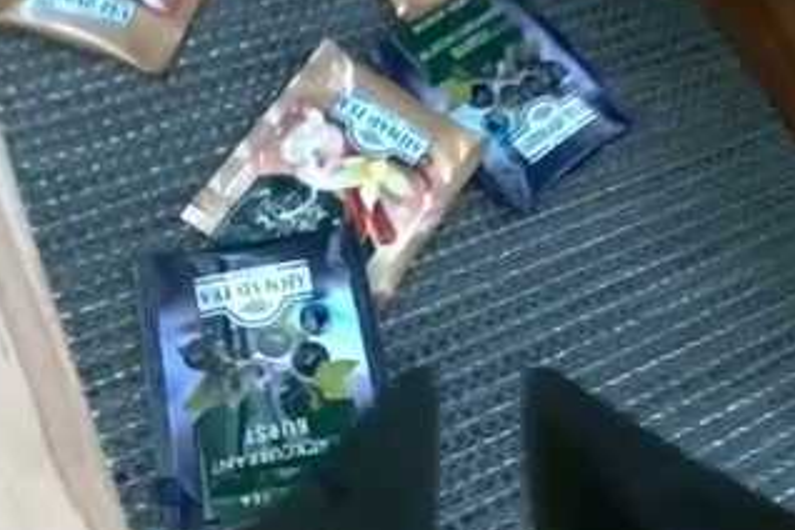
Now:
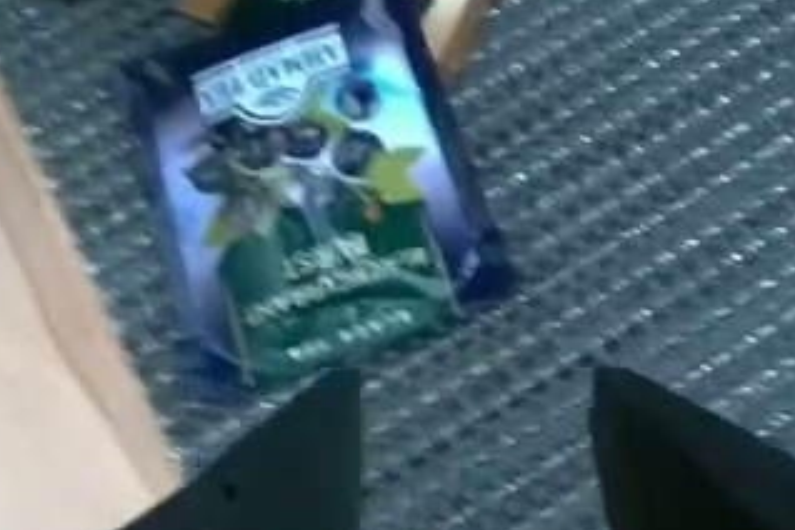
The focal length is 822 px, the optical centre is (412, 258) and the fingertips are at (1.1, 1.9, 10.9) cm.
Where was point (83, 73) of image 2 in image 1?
[104, 255]
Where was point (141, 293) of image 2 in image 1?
[130, 438]
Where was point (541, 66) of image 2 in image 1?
[442, 309]
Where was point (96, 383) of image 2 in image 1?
[84, 502]
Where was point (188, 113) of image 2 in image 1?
[188, 306]
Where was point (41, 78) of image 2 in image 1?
[69, 254]
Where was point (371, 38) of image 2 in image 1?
[329, 274]
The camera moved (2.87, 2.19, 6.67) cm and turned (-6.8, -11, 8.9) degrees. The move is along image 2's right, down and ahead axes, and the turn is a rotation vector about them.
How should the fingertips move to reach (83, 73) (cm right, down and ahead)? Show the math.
Match in image 1: (104, 255)
Lens distortion: small
Corrected for the turn = (104, 255) rotated by (6.8, 11, -8.9) degrees = (268, 193)
Shift in x = 268 - 83 = 185 px
Pixels from centre = 268 - 412 = -144 px
Depth = (focal length * move right - pixels from centre * move ahead) / shift = (822 * 2.87 - (-144) * 6.67) / 185 = (2359.14 - (-960.48)) / 185 = 3319.62 / 185 = 17.9 cm
Right of the camera = (x - centre x) * depth / focal length = (83 - 412) * 17.9 / 822 = -7.2 cm
Down from the camera = (y - centre y) * depth / focal length = (73 - 258) * 17.9 / 822 = -4.0 cm
Offset = (right, down, depth) - fingertips = (-7.2, -4.0, 17.9) - (1.1, 1.9, 10.9) = (-8.3, -5.9, 7.0) cm
Between the fingers? no
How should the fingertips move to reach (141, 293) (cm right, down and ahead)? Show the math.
Match in image 1: (130, 438)
Lens distortion: small
Corrected for the turn = (130, 438) rotated by (6.8, 11, -8.9) degrees = (322, 359)
Shift in x = 322 - 141 = 181 px
Pixels from centre = 322 - 412 = -90 px
Depth = (focal length * move right - pixels from centre * move ahead) / shift = (822 * 2.87 - (-90) * 6.67) / 181 = (2359.14 - (-600.3)) / 181 = 2959.44 / 181 = 16.4 cm
Right of the camera = (x - centre x) * depth / focal length = (141 - 412) * 16.4 / 822 = -5.4 cm
Down from the camera = (y - centre y) * depth / focal length = (293 - 258) * 16.4 / 822 = 0.7 cm
Offset = (right, down, depth) - fingertips = (-5.4, 0.7, 16.4) - (1.1, 1.9, 10.9) = (-6.5, -1.2, 5.5) cm
Between the fingers? no
